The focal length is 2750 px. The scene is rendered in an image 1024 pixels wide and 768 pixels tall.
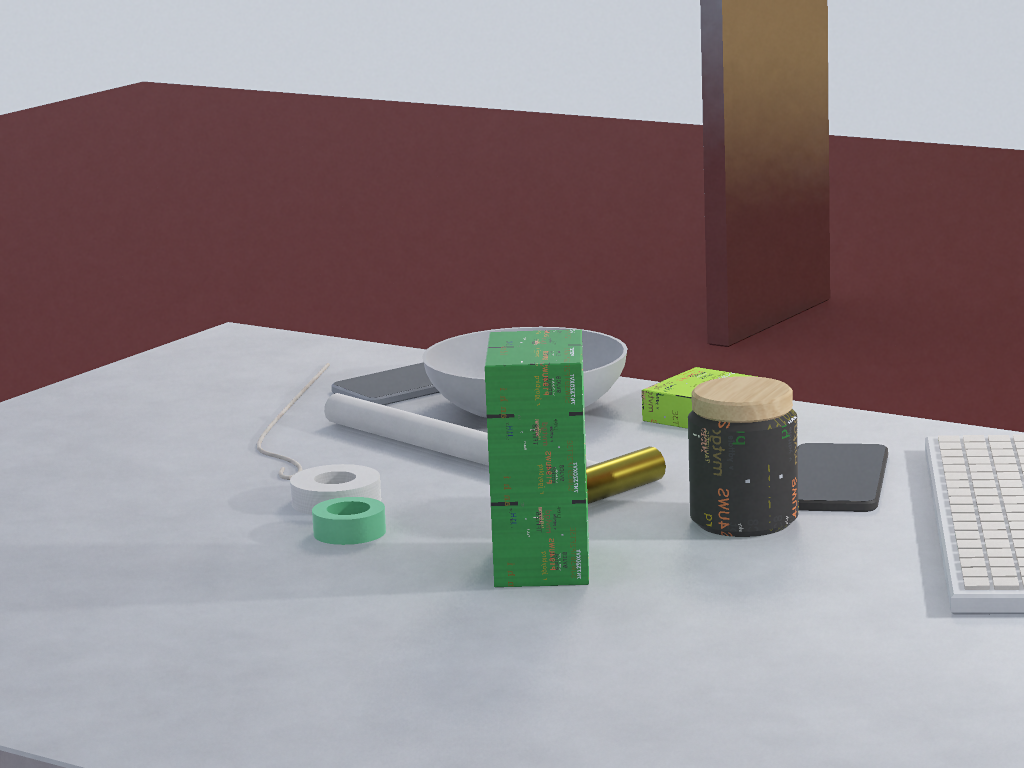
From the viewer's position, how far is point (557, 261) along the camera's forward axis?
5.842 meters

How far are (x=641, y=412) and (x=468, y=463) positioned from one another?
18.8 cm

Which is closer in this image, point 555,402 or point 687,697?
point 687,697

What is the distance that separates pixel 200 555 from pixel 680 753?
501 mm

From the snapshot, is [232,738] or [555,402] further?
[555,402]

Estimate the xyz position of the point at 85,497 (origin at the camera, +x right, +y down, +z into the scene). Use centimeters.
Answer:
(-32.7, 8.7, 210.7)

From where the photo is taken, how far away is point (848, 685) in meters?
1.680

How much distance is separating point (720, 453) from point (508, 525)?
17.4cm

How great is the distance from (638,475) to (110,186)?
492.6cm

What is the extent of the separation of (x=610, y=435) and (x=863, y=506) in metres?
0.281

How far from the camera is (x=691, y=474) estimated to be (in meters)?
1.968

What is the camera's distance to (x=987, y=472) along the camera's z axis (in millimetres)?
2022

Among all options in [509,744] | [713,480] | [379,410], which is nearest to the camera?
[509,744]

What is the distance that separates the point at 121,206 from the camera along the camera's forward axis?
21.609ft

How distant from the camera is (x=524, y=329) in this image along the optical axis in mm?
2357

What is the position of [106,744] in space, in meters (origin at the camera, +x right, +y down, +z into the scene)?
(-0.242, 0.215, 1.637)

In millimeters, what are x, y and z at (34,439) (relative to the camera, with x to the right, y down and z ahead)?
(-394, 46, 2265)

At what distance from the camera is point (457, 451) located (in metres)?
2.150

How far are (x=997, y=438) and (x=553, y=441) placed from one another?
430 mm

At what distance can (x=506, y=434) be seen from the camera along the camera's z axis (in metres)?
1.844

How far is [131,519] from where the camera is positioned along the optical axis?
2.050 meters

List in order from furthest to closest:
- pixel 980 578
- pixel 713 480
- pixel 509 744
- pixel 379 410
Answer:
pixel 379 410 → pixel 713 480 → pixel 980 578 → pixel 509 744

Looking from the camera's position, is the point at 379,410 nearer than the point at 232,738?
No
